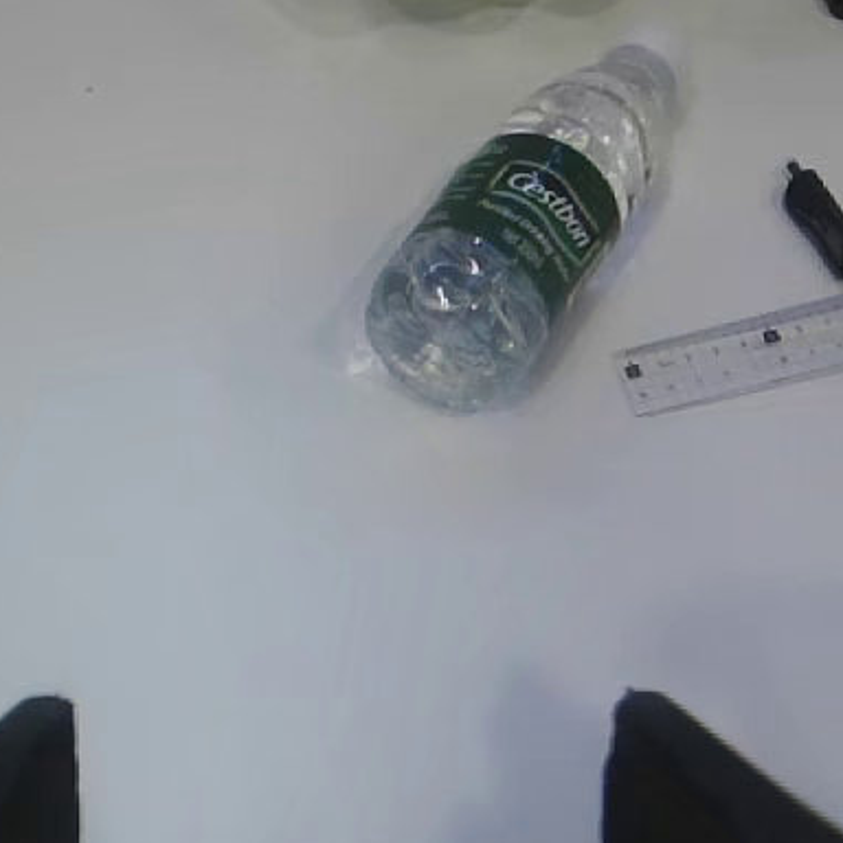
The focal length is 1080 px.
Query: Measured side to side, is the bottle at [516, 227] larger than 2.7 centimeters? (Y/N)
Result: Y.
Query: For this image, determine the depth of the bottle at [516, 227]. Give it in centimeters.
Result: Looks like 35.9 centimeters.
